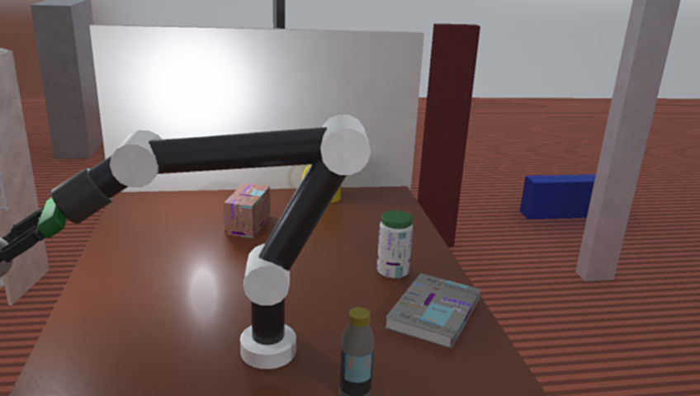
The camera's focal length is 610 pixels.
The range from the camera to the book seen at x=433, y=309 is 109.1 centimetres.
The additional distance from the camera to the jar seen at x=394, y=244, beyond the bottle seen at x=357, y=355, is 34.1 centimetres.
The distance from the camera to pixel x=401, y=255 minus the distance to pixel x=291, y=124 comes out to -38.7 centimetres.
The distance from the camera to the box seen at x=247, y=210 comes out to 135.1 centimetres.
